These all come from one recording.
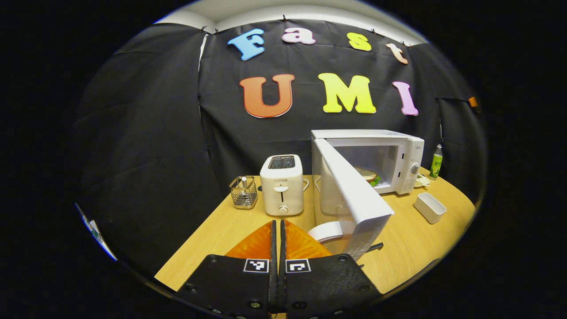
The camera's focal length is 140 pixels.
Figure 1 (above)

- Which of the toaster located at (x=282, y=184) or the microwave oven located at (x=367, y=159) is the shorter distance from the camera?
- The toaster.
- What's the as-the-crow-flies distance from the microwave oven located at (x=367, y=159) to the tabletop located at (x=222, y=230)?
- 60.0 centimeters.
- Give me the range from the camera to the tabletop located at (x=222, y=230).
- 31.4 centimeters.
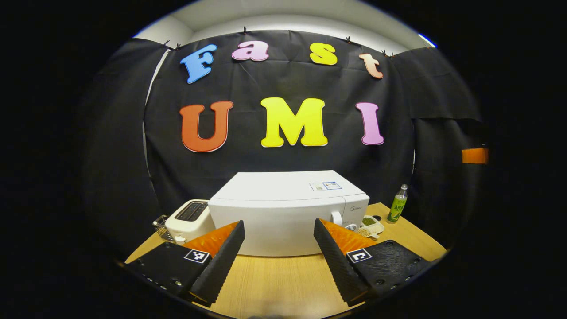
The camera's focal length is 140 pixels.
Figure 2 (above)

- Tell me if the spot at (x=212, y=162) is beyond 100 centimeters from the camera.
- No.
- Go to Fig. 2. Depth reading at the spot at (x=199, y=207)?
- 37.4 centimeters.
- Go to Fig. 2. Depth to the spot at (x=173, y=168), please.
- 58.3 centimeters.
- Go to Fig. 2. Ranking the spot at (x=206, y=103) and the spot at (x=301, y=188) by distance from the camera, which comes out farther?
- The spot at (x=206, y=103).
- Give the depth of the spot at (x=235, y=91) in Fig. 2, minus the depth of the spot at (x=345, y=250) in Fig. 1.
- 51.1 centimeters.
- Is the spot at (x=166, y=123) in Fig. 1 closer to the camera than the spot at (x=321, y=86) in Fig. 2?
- Yes.
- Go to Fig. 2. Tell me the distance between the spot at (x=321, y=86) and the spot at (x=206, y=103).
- 62.2 centimeters.
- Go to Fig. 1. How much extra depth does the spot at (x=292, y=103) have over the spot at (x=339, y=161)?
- 49.9 centimeters.
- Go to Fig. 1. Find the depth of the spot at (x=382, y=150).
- 44.6 centimeters.
